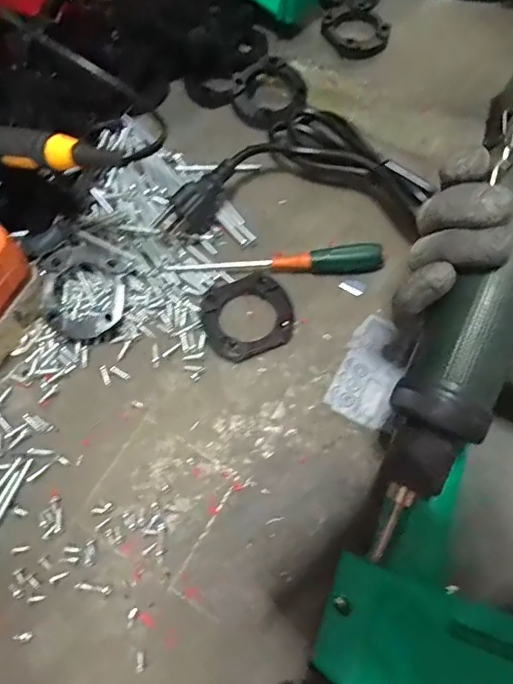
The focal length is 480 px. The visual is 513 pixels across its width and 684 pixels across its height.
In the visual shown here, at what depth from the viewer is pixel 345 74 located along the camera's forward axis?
0.399m

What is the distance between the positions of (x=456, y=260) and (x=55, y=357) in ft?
0.785

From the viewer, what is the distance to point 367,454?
0.278 metres

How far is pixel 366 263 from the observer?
0.315 meters

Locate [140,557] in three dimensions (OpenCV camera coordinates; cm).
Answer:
(-6.3, 11.6, 26.2)

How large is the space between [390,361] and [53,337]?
0.214 m

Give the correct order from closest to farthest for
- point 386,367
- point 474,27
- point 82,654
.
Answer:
point 82,654
point 386,367
point 474,27

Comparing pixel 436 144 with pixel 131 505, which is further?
pixel 436 144

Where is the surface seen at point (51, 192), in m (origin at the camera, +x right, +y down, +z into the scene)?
(-0.136, -0.100, 0.323)

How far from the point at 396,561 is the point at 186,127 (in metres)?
0.494

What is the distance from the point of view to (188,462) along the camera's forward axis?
0.282 meters

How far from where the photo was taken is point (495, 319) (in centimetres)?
20.5

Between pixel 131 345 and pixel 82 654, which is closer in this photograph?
pixel 82 654

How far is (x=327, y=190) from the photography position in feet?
1.150

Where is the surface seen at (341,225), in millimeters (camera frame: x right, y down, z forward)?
(60, -82, 341)

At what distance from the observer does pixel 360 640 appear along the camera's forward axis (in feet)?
0.669

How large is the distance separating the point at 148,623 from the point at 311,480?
0.112m

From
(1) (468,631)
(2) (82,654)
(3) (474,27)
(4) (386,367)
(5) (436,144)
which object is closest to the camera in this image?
(1) (468,631)

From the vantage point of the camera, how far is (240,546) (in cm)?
26.3

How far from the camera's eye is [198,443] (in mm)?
287

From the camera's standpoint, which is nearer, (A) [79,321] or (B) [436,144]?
(A) [79,321]

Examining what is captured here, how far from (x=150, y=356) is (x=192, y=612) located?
146 millimetres
